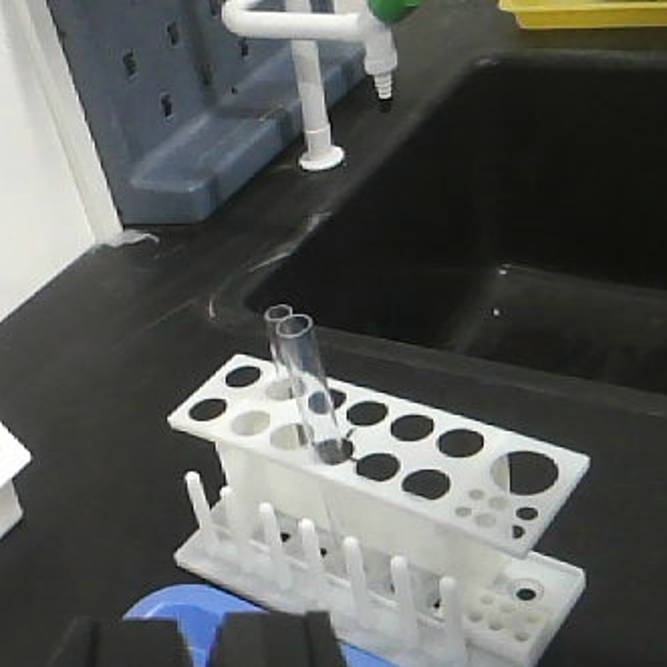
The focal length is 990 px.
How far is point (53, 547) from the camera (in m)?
0.667
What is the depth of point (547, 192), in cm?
113.3
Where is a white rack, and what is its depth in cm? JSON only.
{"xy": [408, 539], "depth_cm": 50.2}
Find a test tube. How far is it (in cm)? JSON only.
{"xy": [295, 343], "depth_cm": 48.8}
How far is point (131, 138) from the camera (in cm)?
95.3
